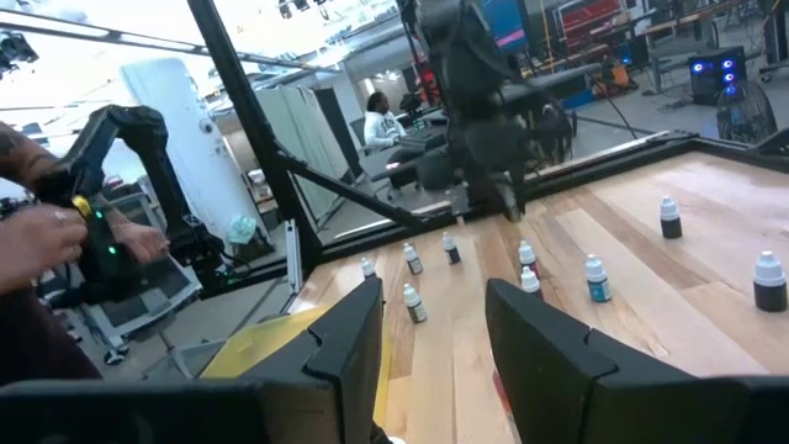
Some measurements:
Taking the white cap at [768, 275] as reference, the white-capped bottle at [417, 312] appears on the left side in the photo.
Distance to the camera of the white-capped bottle at [417, 312], compared with the white cap at [768, 275]: farther.
The vertical direction in the image that takes the gripper away from the white-capped bottle at [417, 312] is up.
